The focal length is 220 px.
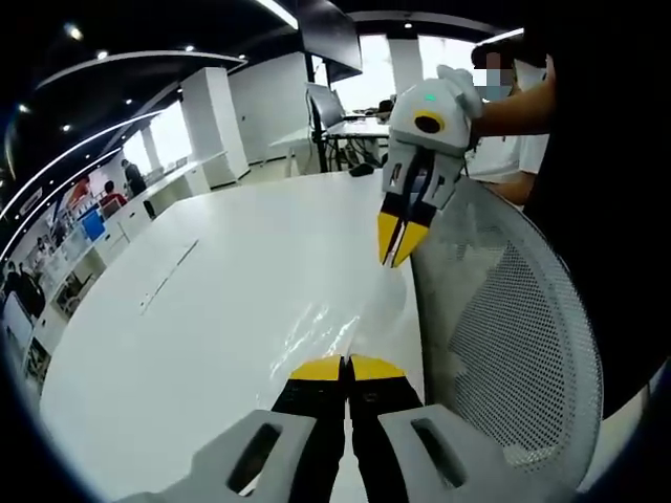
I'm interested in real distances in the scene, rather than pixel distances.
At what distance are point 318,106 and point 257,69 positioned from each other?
436.6 cm

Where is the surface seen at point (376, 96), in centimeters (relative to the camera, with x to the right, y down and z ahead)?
(68.5, -308.2, 360.2)

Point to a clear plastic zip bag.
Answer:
(333, 327)

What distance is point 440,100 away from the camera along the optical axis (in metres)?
0.142

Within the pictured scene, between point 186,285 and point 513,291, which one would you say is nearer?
point 513,291

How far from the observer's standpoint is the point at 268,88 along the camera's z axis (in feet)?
11.452

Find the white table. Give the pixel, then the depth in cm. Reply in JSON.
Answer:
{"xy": [199, 314], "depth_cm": 34.2}

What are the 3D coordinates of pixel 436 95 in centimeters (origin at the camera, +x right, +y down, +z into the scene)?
(8.0, -13.3, 14.2)

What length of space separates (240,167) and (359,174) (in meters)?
4.005

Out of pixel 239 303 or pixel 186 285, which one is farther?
pixel 186 285

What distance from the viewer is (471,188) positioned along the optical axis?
28.9 centimetres

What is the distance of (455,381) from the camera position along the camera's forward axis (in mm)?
214

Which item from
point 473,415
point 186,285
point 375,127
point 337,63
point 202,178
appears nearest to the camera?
point 473,415

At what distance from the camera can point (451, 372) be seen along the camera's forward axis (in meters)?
0.226

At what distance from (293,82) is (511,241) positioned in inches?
189.67

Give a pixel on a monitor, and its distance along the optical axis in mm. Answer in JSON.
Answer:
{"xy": [325, 105], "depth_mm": 842}

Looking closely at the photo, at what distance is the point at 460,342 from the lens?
0.245 metres

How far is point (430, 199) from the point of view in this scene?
189mm

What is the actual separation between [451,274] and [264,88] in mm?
4986

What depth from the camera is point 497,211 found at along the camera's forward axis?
0.238m
